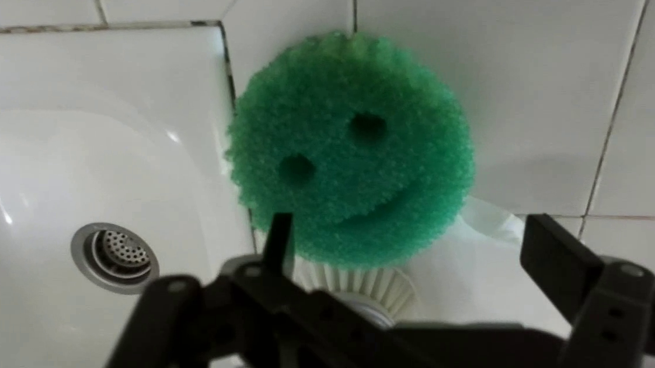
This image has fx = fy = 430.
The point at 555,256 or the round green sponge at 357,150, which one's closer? the point at 555,256
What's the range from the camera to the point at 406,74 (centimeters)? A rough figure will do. ~15 centimeters
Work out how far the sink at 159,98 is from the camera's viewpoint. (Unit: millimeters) ~206 millimeters
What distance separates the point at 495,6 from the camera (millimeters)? ~169 millimeters
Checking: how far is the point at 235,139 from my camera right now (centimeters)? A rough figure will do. ~17 centimeters
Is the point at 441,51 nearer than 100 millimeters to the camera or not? no
